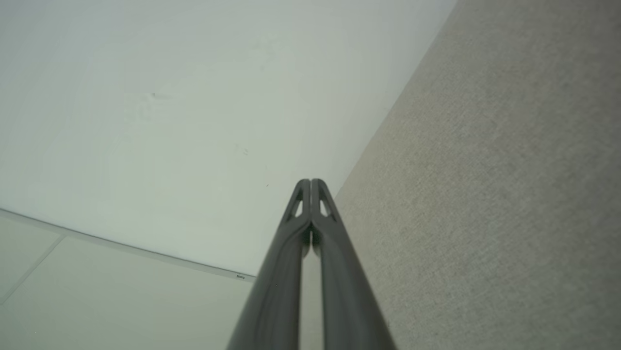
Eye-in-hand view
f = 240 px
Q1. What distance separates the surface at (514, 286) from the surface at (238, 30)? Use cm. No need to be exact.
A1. Around 60 cm.

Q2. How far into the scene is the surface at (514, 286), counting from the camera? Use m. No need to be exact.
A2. Estimated at 0.14 m.

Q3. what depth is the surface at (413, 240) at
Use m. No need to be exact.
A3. The depth is 0.24 m.

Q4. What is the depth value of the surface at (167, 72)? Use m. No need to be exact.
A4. Its depth is about 0.56 m.

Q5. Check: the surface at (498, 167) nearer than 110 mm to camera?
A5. no

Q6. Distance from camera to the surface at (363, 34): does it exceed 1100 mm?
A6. no

